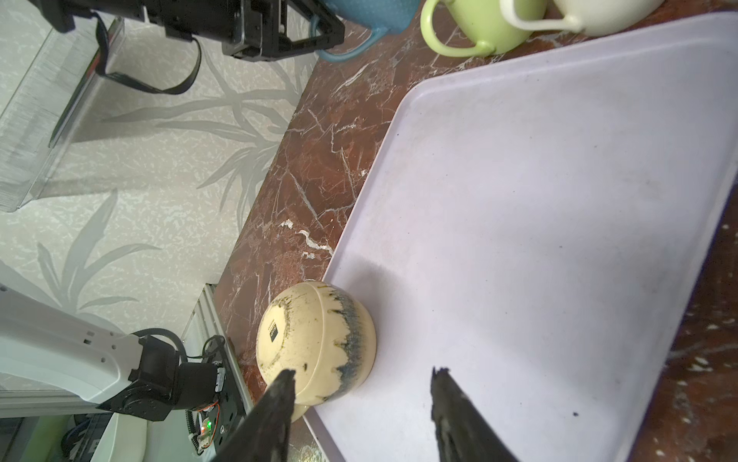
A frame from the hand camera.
If the gripper shifted slightly left, as seen from its camera, would its distance to the green mug seen at (496, 37) become smaller or larger?
Options: larger | smaller
larger
Would a gripper nudging the green mug seen at (496, 37) straight to the image's vertical midline push it right or left?
Options: right | left
left
